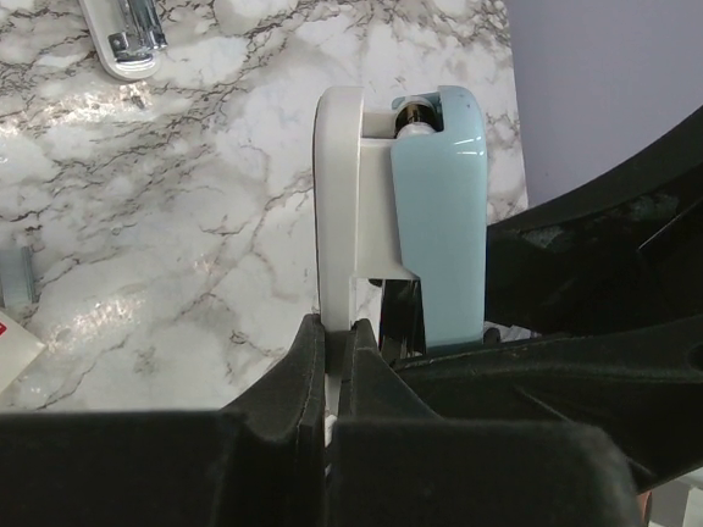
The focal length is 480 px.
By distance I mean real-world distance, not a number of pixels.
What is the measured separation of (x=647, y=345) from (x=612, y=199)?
55 mm

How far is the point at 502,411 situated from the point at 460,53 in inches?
18.14

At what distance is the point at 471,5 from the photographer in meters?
0.512

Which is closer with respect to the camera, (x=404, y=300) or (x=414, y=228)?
(x=414, y=228)

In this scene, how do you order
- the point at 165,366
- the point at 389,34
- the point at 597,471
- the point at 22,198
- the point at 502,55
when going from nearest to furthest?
the point at 597,471 → the point at 22,198 → the point at 165,366 → the point at 389,34 → the point at 502,55

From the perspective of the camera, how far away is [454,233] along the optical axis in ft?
0.379

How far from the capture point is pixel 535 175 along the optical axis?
0.673 metres

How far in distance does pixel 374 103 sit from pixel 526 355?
32.1 cm

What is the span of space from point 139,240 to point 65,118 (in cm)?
6.9

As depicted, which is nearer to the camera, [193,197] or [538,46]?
[193,197]

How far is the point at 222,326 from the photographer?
0.996 feet

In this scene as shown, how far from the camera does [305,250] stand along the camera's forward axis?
0.353m

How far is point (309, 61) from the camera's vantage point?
13.55 inches

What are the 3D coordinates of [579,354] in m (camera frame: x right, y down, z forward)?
(0.058, 0.023, 0.119)

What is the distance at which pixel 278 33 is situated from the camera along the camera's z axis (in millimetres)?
323

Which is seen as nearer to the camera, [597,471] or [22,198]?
[597,471]

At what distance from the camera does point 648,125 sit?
0.567 m

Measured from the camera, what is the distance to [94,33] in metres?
0.232

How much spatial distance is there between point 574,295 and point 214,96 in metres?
0.231

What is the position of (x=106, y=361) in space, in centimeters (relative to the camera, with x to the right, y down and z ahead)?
(-12.8, 5.2, 25.2)

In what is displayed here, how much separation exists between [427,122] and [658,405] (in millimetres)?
90

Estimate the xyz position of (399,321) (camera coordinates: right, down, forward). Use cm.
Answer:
(1.5, 1.8, 14.6)

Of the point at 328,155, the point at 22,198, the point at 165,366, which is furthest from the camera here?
the point at 165,366
